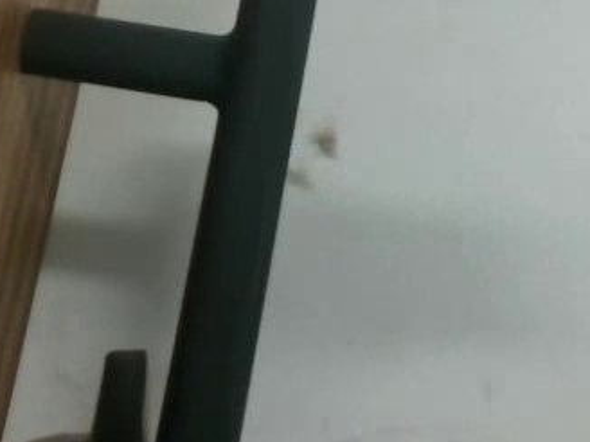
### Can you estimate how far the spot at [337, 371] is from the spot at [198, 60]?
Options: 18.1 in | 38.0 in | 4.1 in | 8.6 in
4.1 in

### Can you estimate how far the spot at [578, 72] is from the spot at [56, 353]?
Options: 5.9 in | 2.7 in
5.9 in

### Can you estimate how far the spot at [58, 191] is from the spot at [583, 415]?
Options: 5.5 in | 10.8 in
5.5 in

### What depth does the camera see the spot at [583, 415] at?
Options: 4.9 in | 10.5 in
10.5 in

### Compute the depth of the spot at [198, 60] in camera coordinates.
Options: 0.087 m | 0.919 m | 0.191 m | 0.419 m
0.191 m

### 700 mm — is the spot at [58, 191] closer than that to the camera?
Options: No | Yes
Yes

